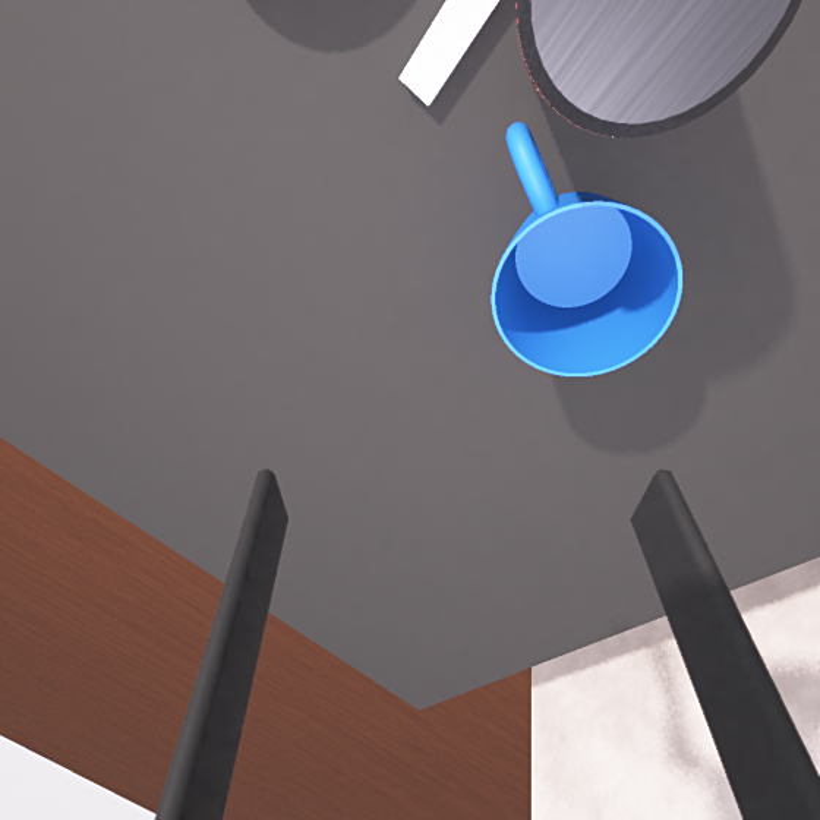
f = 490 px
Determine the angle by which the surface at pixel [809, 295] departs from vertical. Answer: 90 degrees
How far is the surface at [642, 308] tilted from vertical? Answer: 6 degrees
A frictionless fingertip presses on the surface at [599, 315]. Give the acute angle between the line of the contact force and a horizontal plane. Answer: 7 degrees
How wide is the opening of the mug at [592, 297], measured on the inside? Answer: 7.6 centimetres
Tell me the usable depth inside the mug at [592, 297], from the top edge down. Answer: 6.8 centimetres
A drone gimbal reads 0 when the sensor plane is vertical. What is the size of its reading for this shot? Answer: 55 degrees
